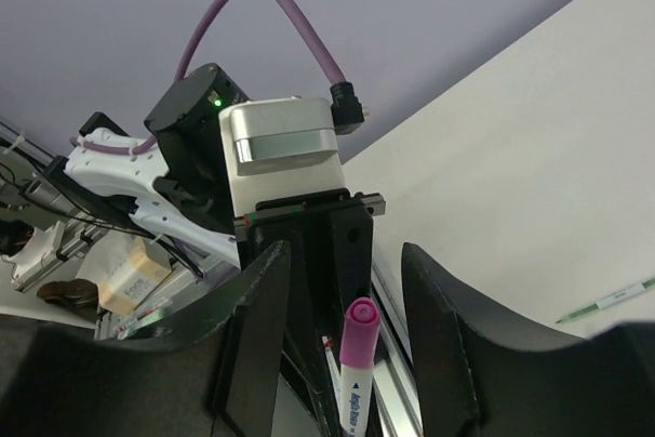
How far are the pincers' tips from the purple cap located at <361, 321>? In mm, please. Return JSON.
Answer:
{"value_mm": 24}
